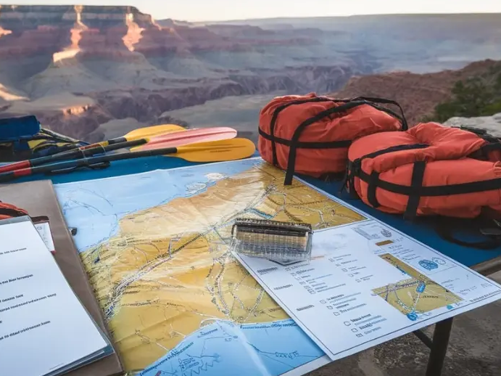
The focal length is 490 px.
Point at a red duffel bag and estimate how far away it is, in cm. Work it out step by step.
Pixel: (320, 131)
Endpoints: (258, 144), (402, 112)
Apparent size = √((402 - 258)² + (144 - 112)²) = 148 px
Real size ≈ 36.0 cm
Distance = focal length × real size / apparent size = 490 × 36.0 / 148 = 119.2 cm
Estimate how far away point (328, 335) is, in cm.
69.1
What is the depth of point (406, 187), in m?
0.960
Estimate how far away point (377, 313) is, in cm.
73.0
